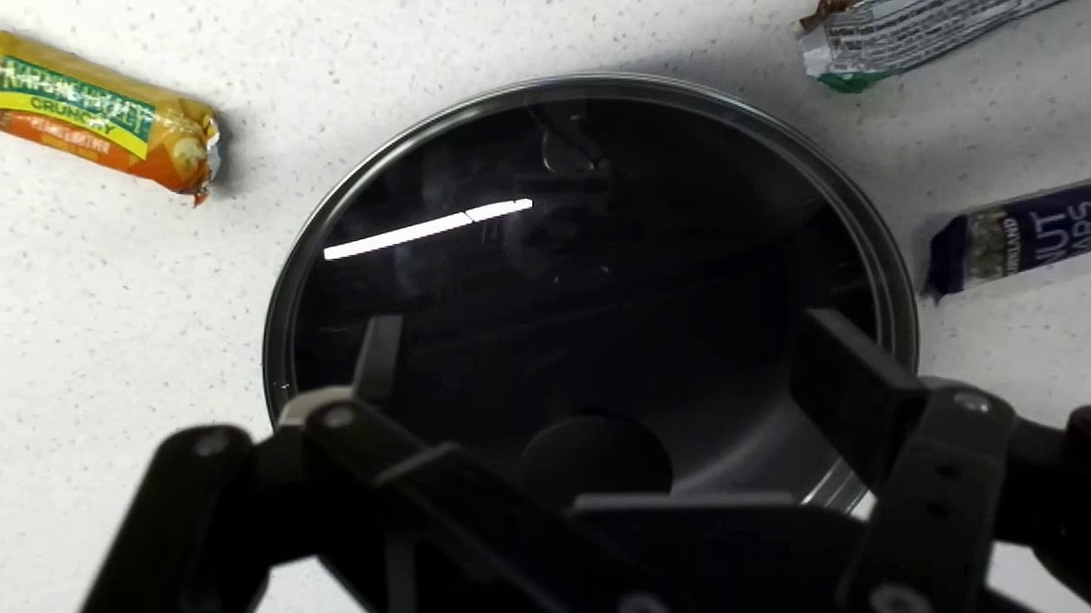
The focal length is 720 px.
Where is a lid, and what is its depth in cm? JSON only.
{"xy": [596, 242], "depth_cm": 35.0}
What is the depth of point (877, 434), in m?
0.127
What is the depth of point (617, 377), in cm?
37.6
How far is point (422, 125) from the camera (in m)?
0.269
